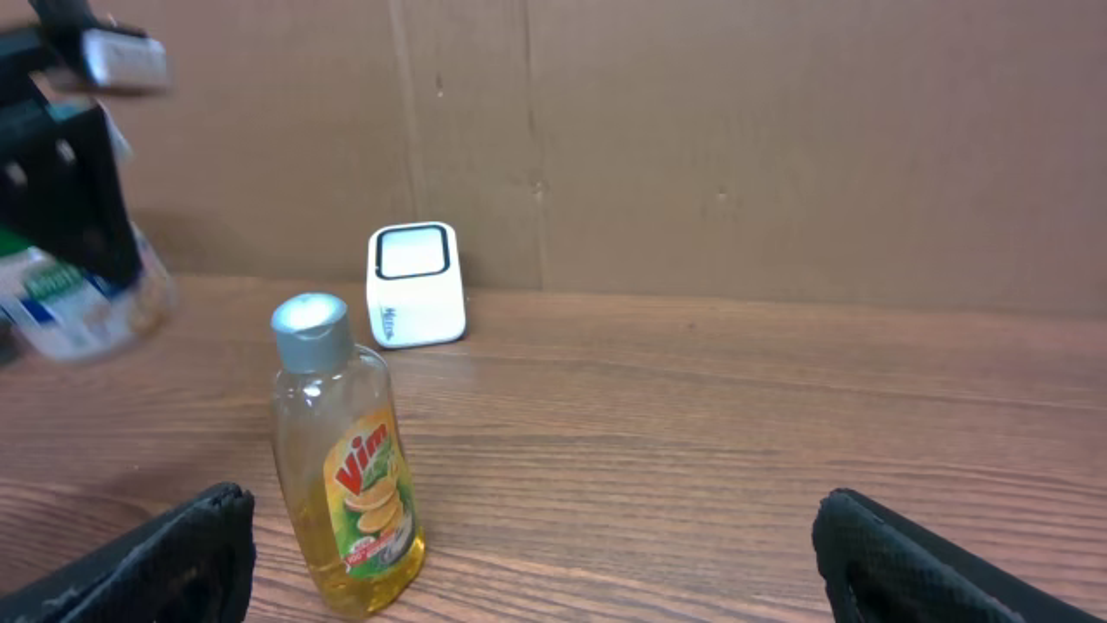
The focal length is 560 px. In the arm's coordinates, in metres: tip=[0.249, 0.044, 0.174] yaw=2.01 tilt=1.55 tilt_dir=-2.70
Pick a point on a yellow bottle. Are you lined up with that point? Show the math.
Yellow bottle: pixel (343, 473)
Spot straight below the gripper: below the picture
Offset right in the picture: about -0.098 m
Offset up in the picture: about 0.123 m
Picture right, in the arm's axes = (cos(yaw), sin(yaw)) = (cos(2.01), sin(2.01)) = (-0.425, 0.905)
Picture up, in the arm's axes = (-sin(yaw), cos(yaw)) = (-0.905, -0.425)
Move = offset right * picture right + offset up * picture up = -0.098 * (-0.425, 0.905) + 0.123 * (-0.905, -0.425) = (-0.070, -0.141) m
Target = tip + move = (0.249, 0.044) + (-0.070, -0.141) = (0.179, -0.097) m
Length of the move = sqrt((-0.070)^2 + (-0.141)^2) = 0.157 m
Lined up (within 0.02 m)? 0.157 >= 0.02, so no
